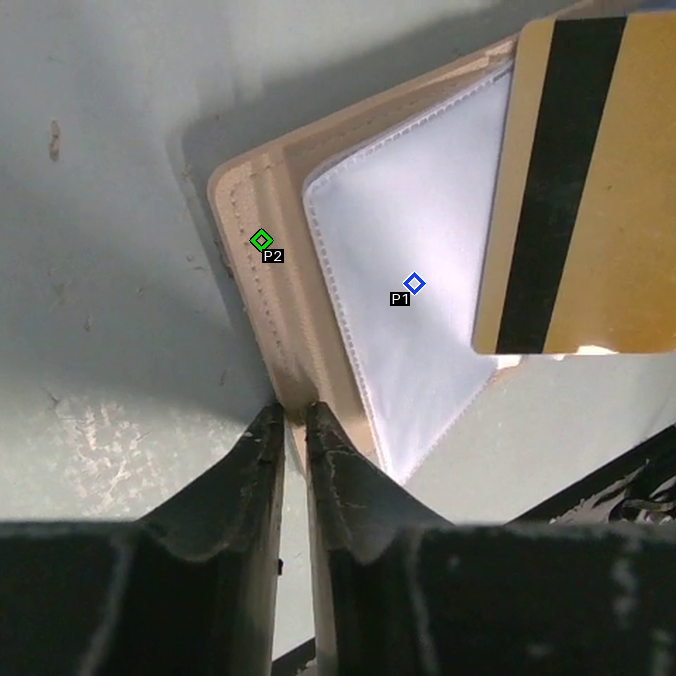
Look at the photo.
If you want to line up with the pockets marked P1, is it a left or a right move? Right.
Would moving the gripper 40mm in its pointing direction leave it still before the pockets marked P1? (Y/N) N.
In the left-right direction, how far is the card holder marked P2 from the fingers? 5mm left.
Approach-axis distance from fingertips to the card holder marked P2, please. Approximately 5mm.
